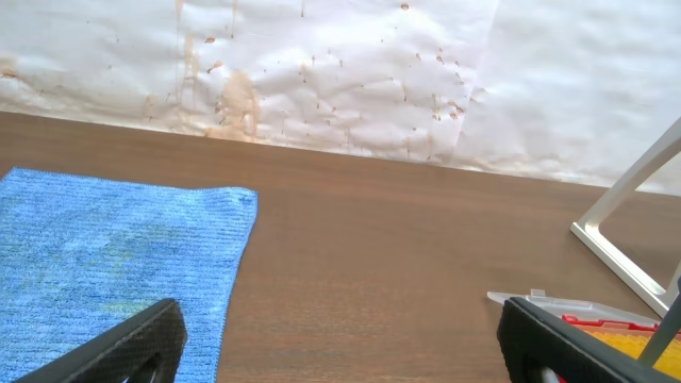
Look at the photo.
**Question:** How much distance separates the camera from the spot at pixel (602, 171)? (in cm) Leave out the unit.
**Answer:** 65.9

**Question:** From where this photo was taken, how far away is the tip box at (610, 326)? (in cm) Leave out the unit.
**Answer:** 33.0

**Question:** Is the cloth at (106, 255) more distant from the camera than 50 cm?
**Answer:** No.

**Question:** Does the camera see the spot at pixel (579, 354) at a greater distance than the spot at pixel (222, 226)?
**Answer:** No.

